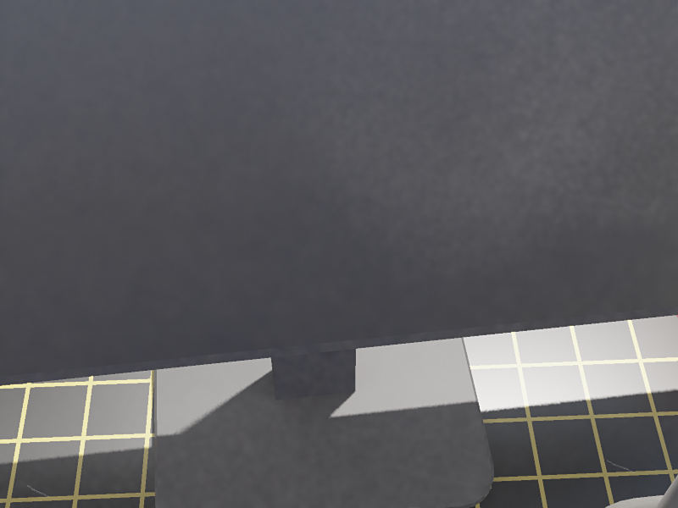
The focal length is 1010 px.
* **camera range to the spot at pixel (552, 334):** 73.2 cm
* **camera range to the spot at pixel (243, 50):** 43.8 cm
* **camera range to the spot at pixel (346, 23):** 43.3 cm
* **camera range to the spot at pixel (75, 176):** 48.5 cm
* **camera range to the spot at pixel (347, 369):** 66.8 cm
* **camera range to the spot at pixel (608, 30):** 45.3 cm
